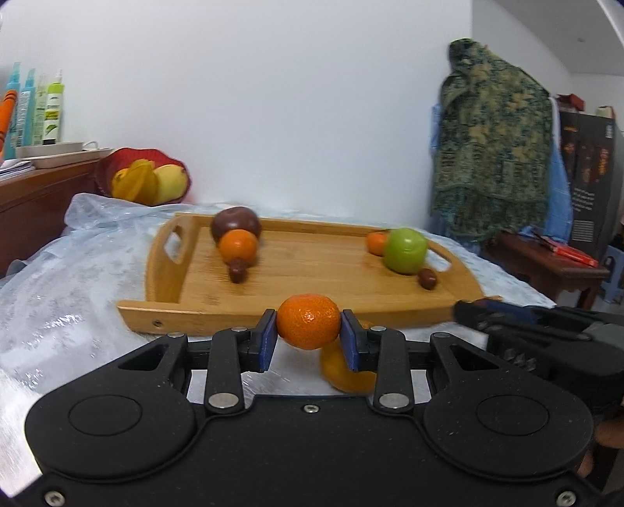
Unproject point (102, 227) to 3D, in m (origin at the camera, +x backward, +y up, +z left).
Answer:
(-0.368, 0.029, 0.324)

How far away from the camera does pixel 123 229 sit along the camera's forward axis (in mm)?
379

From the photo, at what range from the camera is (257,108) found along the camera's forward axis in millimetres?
685

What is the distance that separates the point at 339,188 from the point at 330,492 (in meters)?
0.81

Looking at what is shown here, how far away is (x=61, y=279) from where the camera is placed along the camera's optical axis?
232 mm

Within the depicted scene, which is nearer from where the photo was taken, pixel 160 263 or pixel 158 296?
pixel 158 296

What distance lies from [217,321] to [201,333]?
0.060 ft

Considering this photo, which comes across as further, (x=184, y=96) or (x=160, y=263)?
(x=184, y=96)

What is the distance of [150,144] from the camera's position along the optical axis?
2.108 feet

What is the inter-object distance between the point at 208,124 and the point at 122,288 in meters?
0.56

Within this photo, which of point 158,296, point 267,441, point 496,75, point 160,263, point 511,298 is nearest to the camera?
point 267,441

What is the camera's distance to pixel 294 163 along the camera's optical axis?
75.9 cm

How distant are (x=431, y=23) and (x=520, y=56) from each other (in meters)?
0.63

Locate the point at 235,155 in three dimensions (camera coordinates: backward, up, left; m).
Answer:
(-0.714, 0.236, 0.194)

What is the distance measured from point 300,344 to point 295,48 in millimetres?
767

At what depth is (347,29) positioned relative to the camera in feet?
2.14

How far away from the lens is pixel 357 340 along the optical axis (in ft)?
0.36

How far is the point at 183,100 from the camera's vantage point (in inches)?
24.71

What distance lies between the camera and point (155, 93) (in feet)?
1.96

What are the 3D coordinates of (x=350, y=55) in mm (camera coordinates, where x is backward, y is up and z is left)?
(-683, 533, -110)

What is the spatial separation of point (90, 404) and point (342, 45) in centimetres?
87.2

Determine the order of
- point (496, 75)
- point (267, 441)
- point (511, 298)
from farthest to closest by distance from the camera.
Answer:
point (496, 75) > point (511, 298) > point (267, 441)

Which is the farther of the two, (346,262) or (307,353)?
(346,262)
